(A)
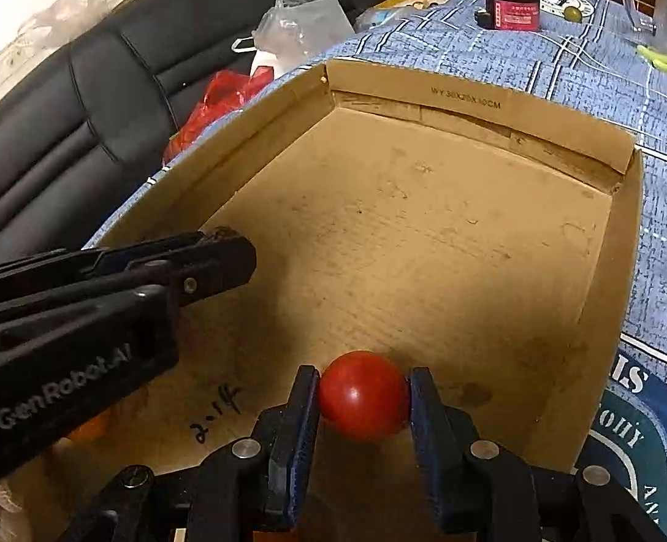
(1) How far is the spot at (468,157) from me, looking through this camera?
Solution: It's about 19.2 centimetres away.
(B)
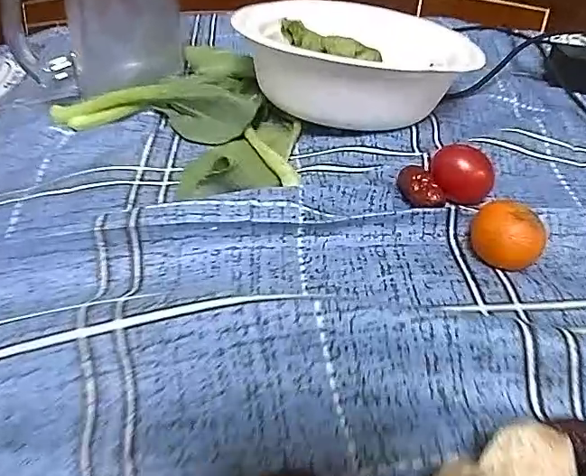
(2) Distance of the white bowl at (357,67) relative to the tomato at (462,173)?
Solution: About 7.6 centimetres apart.
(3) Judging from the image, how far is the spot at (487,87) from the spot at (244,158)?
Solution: Around 20.5 centimetres.
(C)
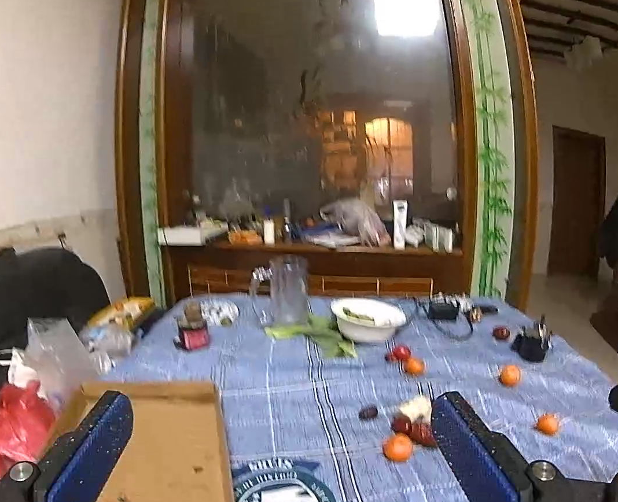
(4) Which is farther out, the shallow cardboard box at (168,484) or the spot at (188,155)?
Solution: The spot at (188,155) is further away.
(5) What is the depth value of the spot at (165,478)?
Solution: 30.1 centimetres from the camera.
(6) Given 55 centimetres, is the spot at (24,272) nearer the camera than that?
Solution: No.
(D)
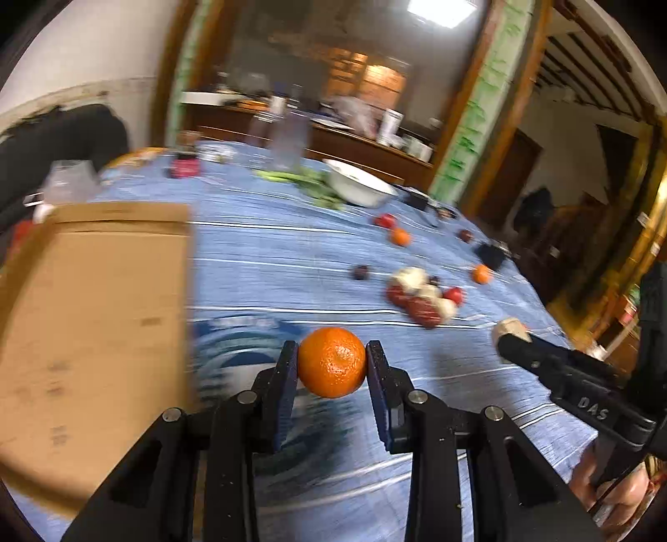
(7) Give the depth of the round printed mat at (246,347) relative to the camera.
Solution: About 19.0 centimetres from the camera.
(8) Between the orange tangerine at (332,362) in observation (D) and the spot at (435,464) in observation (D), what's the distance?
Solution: Around 6.2 centimetres.
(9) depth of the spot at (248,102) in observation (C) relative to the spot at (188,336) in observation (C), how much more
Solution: The spot at (248,102) in observation (C) is farther by 79.4 centimetres.
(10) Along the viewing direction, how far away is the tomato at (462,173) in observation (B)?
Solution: Roughly 25.5 centimetres.
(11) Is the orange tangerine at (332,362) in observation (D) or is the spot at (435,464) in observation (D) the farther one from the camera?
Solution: I'd go with the orange tangerine at (332,362) in observation (D).
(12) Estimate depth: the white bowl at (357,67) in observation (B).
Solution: Depth: 27.2 centimetres.
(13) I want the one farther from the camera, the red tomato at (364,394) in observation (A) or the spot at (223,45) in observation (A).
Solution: My answer is the spot at (223,45) in observation (A).
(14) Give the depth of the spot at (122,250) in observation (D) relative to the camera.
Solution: Looks like 21.1 centimetres.
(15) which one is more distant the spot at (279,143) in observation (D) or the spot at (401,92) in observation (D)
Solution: I'd go with the spot at (401,92) in observation (D).
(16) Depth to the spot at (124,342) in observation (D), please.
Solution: It's roughly 14.5 centimetres from the lens.
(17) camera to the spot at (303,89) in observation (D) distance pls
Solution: It's about 94.5 centimetres away.
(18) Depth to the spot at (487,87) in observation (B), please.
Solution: I'd say 39.3 centimetres.
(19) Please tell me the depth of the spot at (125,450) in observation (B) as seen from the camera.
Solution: Its depth is about 16.4 centimetres.
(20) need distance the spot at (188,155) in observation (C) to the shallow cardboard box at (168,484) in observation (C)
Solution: About 148.8 centimetres apart.
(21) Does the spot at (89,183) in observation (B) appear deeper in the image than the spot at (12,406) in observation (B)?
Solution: Yes.
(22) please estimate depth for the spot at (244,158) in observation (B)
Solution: Estimated at 29.6 centimetres.
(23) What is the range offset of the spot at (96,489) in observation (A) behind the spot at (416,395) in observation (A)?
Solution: by 2.2 centimetres
